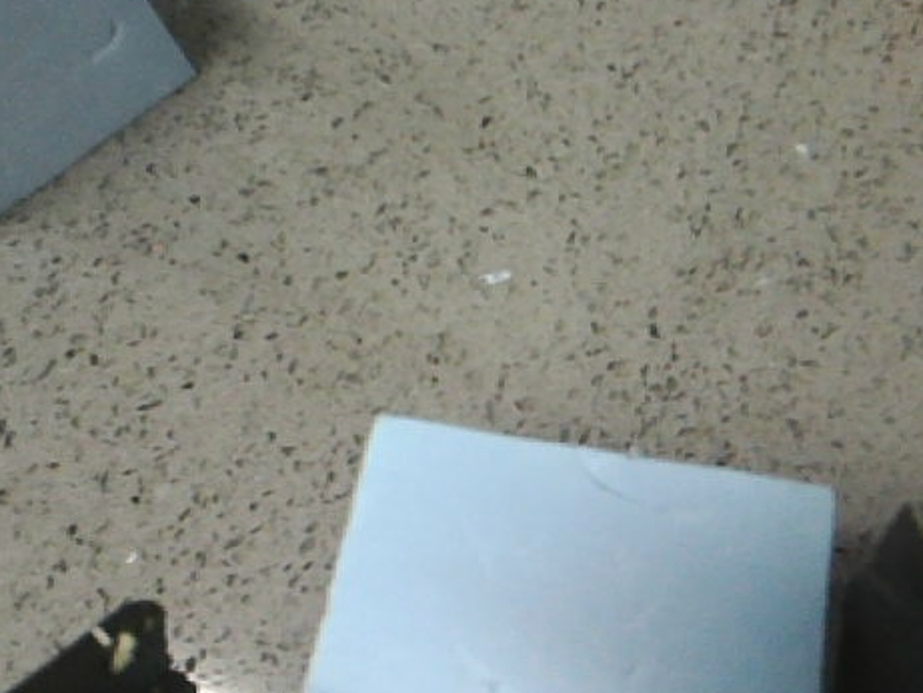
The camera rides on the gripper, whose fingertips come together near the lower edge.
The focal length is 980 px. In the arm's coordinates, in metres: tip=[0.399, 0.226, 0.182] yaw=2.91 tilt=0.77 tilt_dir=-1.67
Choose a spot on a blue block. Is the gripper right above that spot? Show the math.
Blue block: pixel (563, 689)
Where the gripper would land: (516, 669)
Error right in the image: about 0.005 m
Error up in the image: about -0.003 m
Image right, in the arm's axes = (cos(yaw), sin(yaw)) = (cos(2.91), sin(2.91)) = (-0.973, 0.230)
Image up, in the arm's axes = (-sin(yaw), cos(yaw)) = (-0.230, -0.973)
Move = error right * image right + error up * image up = 0.005 * (-0.973, 0.230) + (-0.003) * (-0.230, -0.973) = (-0.004, 0.004) m
Target = tip + move = (0.399, 0.226) + (-0.004, 0.004) = (0.395, 0.230) m
Distance to move = sqrt((-0.004)^2 + 0.004^2) = 0.006 m
Lined up (within 0.02 m)? 0.006 < 0.02, so yes
